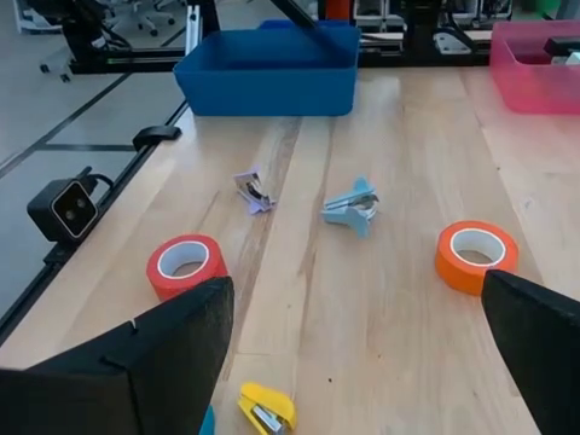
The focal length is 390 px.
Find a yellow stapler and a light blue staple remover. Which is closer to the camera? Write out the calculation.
Yellow stapler: at (266, 405), depth ≈ 23.7 cm
Light blue staple remover: at (349, 210), depth ≈ 35.6 cm
Compare the depths: 23.7 < 35.6
Closer: yellow stapler
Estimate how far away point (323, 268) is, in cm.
33.7
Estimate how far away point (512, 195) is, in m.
0.396
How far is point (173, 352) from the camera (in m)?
0.071
